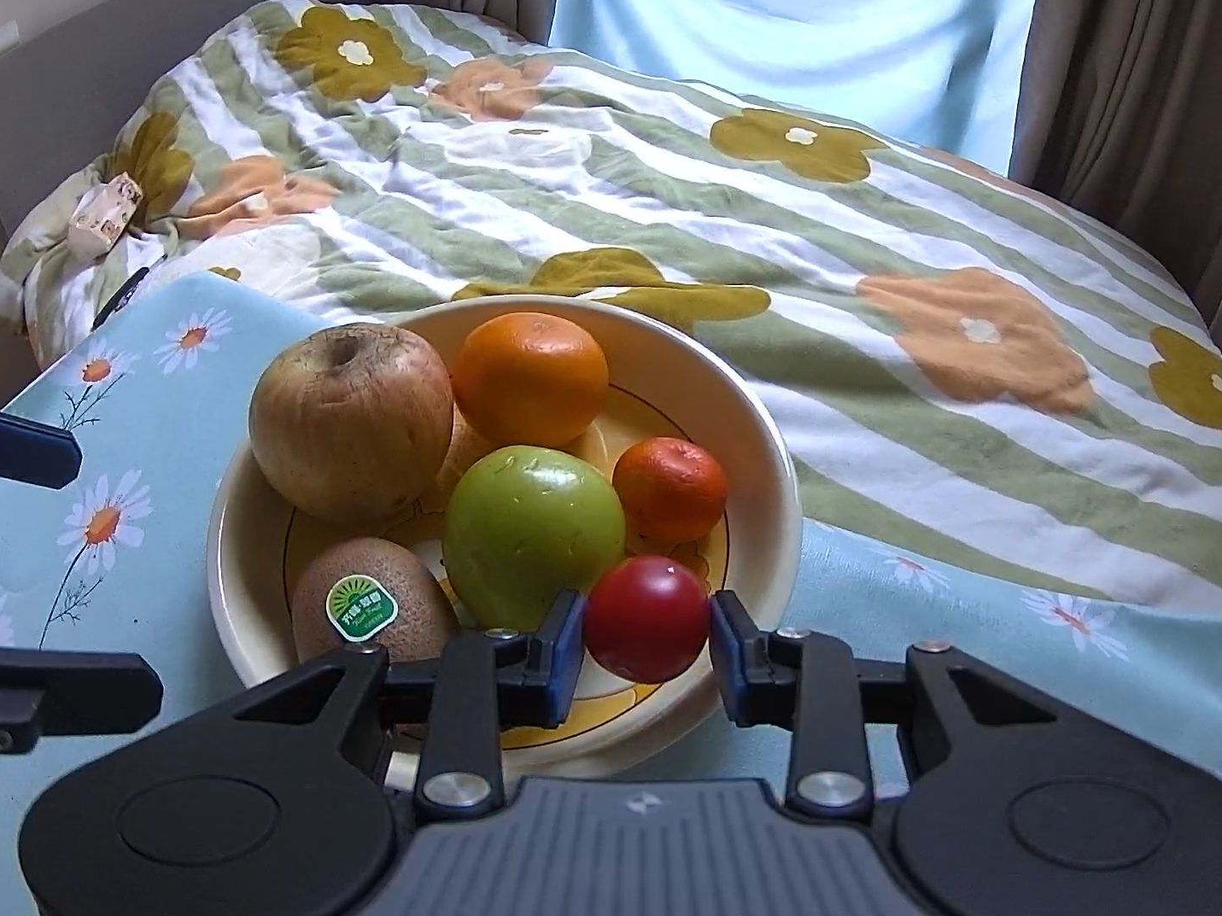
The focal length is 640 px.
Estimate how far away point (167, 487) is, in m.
0.232
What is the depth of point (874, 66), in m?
1.136
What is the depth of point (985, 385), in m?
0.560
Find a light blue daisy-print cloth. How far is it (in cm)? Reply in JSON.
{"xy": [99, 563], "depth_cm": 20.3}
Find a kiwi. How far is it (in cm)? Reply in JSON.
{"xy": [426, 621], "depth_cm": 16.4}
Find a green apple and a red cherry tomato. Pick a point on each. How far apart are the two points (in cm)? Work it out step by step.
Green apple: at (535, 520), depth ≈ 17.1 cm
Red cherry tomato: at (649, 609), depth ≈ 13.9 cm
Gap in the image plane ≈ 3.5 cm
Depth gap = 17.1 - 13.9 = 3.2 cm
Straight-line distance = √(gap in the image plane² + depth gap²) = √(3.5² + 3.2²) = 4.7 cm
